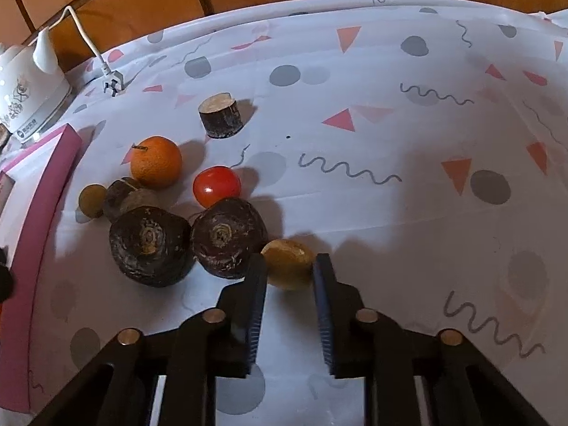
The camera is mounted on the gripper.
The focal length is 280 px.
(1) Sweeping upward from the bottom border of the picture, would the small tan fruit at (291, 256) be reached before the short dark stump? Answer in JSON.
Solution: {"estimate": "yes"}
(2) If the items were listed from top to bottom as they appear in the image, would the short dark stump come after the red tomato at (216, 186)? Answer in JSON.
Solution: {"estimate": "no"}
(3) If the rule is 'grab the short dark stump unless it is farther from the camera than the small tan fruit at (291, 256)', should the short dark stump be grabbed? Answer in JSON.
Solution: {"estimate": "no"}
